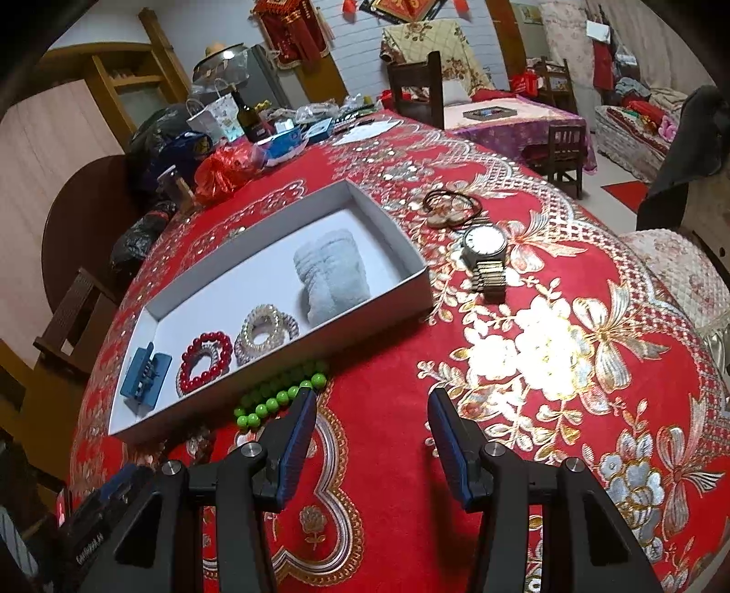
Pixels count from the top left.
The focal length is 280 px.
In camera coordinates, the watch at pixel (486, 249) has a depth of 7.5 in.
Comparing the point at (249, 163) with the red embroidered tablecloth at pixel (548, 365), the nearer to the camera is the red embroidered tablecloth at pixel (548, 365).
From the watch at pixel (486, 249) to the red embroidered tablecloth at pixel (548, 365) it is 3.8 in.
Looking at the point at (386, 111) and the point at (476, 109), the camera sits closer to the point at (386, 111).
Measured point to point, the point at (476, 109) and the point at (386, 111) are 55.9 in apart.
